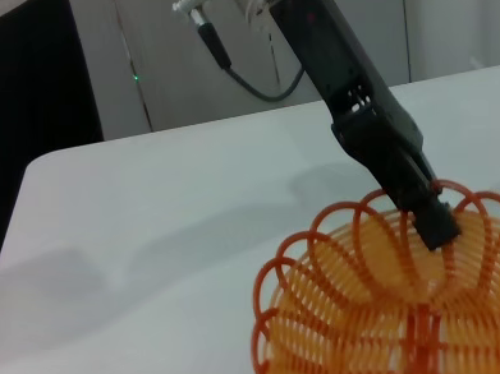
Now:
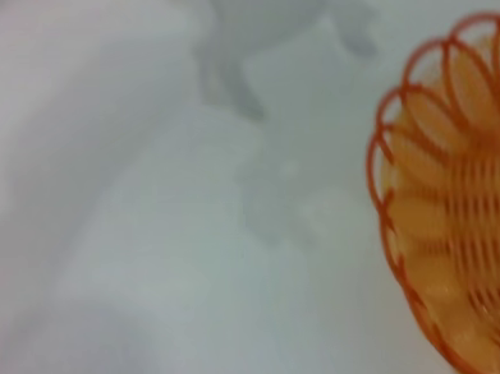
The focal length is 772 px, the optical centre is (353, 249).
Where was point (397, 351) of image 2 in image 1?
out of view
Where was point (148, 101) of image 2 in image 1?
out of view
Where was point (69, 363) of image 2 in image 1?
out of view
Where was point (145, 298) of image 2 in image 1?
out of view
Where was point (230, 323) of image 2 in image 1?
out of view
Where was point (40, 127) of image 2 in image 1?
out of view
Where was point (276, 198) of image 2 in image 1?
out of view
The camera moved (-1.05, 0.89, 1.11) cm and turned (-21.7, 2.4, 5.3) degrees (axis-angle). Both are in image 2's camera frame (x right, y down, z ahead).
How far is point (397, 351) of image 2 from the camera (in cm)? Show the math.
In image 1: out of view, so can't triangulate
Depth ≈ 32.1 cm
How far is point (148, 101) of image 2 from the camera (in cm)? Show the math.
In image 1: out of view, so can't triangulate
Depth ≈ 42.7 cm
